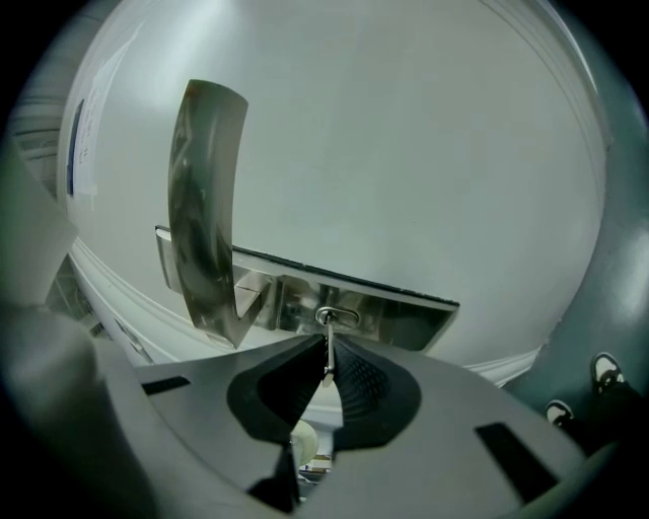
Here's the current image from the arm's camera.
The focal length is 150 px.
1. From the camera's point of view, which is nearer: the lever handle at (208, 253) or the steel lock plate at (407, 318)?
The lever handle.
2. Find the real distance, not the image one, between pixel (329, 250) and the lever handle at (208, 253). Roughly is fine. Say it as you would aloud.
Seventy-six millimetres.
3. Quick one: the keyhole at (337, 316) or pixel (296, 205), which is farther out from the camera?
The keyhole at (337, 316).
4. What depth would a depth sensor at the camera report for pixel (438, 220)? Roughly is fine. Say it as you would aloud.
Ninety-nine millimetres.
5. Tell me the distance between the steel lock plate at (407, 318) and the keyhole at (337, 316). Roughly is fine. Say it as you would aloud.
Sixty-five millimetres.
